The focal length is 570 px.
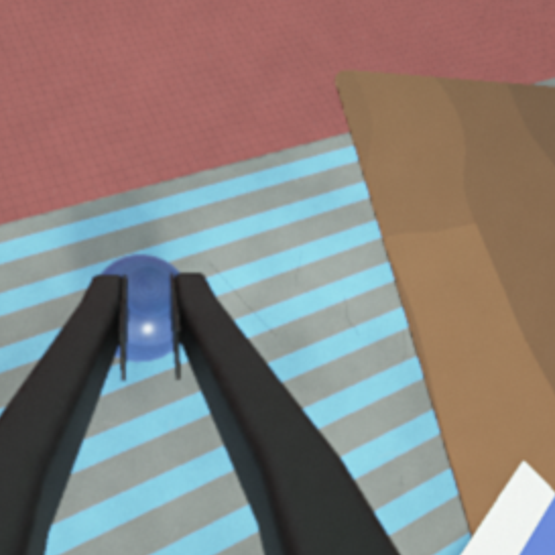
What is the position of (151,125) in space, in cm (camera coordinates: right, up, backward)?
(-28.1, 33.5, -119.2)

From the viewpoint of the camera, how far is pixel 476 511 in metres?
0.25

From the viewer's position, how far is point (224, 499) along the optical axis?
0.21 m

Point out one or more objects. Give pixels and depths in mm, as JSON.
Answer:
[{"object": "ball", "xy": [147, 305], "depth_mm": 190}]

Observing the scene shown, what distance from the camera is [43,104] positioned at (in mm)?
1111

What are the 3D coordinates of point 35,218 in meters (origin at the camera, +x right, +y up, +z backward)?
(-0.104, 0.025, -0.226)

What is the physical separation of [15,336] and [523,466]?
0.21 metres

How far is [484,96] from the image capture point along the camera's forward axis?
0.36 metres

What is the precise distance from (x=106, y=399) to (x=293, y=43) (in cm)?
141.0

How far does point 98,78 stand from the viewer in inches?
46.88

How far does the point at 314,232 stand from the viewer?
0.28 metres

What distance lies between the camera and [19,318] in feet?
0.68

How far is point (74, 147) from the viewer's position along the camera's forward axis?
109.8 cm
